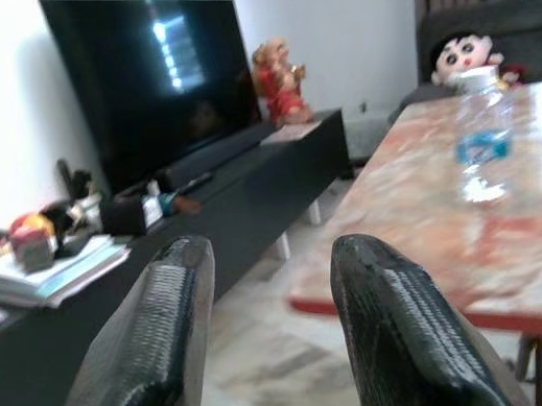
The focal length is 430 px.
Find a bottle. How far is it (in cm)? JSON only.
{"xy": [484, 115], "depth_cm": 43.2}
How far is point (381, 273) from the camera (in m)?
0.073
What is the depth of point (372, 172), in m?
0.635
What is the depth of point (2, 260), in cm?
101.2
